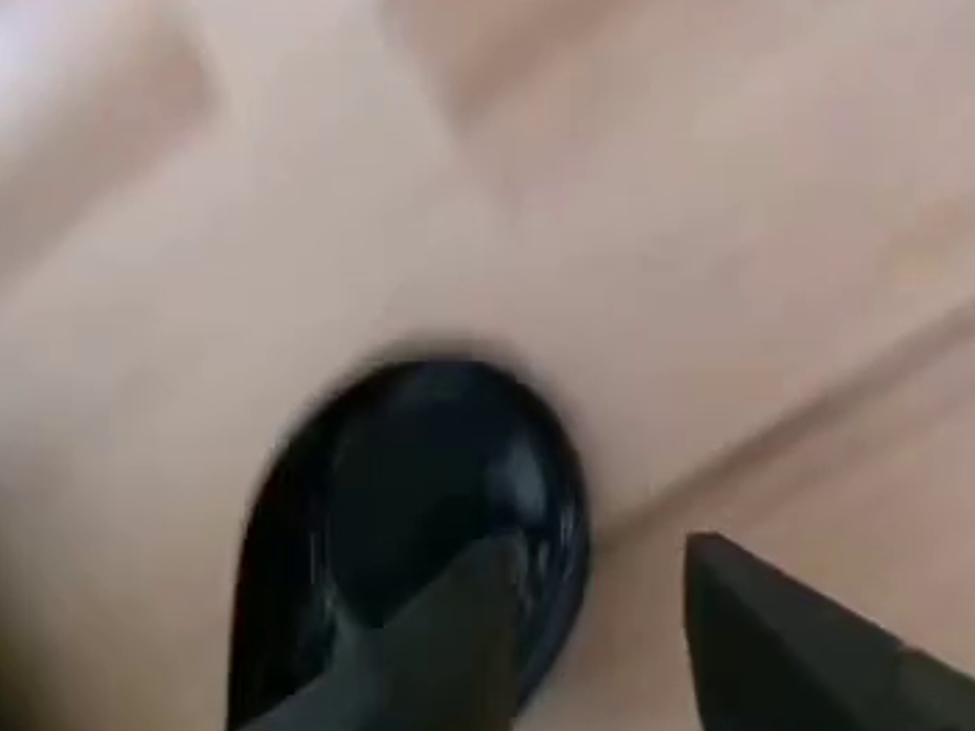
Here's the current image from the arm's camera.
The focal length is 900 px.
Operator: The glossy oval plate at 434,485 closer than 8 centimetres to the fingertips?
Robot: Yes.
